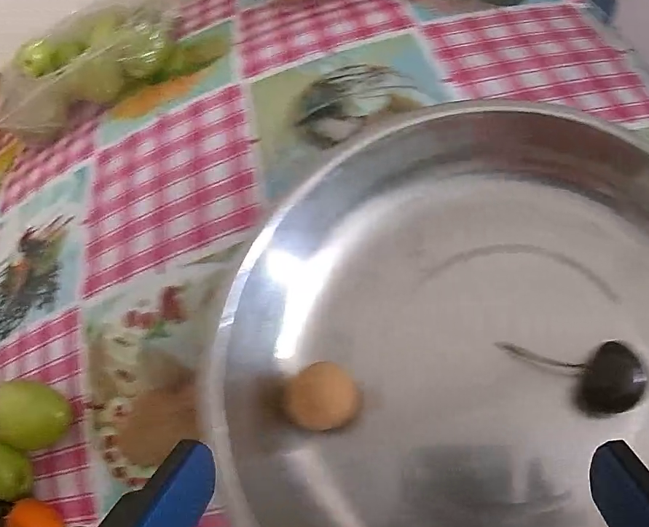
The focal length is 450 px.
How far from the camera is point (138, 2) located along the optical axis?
0.370 m

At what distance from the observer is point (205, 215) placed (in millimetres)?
241

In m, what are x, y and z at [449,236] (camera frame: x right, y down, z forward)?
(0.055, -0.013, 0.194)

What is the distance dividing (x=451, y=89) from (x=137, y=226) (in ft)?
0.654

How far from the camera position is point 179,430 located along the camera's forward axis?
0.188 meters

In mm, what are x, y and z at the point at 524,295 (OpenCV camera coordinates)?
(84, 12, 174)

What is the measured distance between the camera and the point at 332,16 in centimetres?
30.1

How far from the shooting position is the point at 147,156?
0.916 ft

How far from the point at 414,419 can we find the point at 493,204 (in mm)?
103

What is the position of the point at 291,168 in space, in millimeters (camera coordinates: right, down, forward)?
(-19, -51, 239)

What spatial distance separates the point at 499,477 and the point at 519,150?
0.143 metres

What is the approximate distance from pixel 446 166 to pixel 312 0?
0.230 metres

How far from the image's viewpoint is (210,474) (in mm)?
105

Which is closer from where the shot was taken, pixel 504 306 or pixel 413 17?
pixel 504 306

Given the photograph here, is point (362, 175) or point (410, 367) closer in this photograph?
point (410, 367)

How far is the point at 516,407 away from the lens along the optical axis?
15.4 centimetres

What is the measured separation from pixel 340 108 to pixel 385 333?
0.140 metres

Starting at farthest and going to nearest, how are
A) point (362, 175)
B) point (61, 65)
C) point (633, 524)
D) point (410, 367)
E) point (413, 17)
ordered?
point (61, 65) > point (413, 17) > point (362, 175) > point (410, 367) > point (633, 524)

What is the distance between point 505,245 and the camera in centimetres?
18.6

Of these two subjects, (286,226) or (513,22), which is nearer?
(286,226)

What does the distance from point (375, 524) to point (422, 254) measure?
115 mm

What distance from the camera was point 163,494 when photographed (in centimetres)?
8.2

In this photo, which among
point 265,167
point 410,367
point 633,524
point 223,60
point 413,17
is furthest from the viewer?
point 223,60
